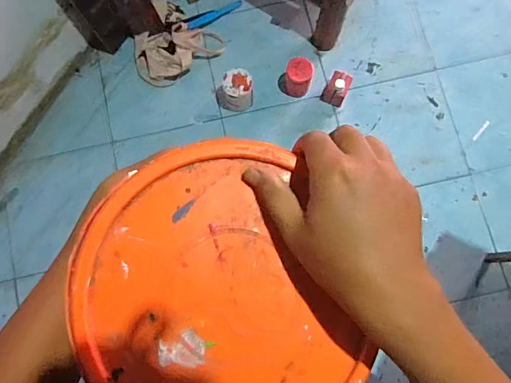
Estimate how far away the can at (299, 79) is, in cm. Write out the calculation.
Endpoints: (299, 57), (299, 97)
Real span ≈ 14.2 cm
Span in the image = 97 - 57 = 40 px
Focal length ≈ 420 px
Depth = focal length × real span / span in the image = 420 × 14.2 / 40 = 149.1 cm
